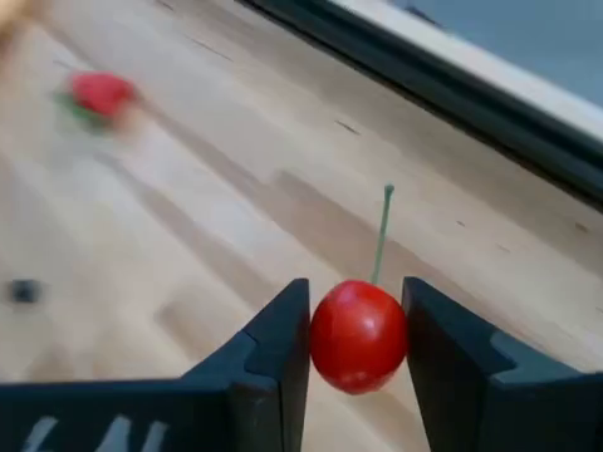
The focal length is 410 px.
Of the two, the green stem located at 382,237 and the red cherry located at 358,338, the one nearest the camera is the red cherry.
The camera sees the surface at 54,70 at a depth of 12.4in.
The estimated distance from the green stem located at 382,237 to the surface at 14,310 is 9.4in.
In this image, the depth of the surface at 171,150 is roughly 10.3in.
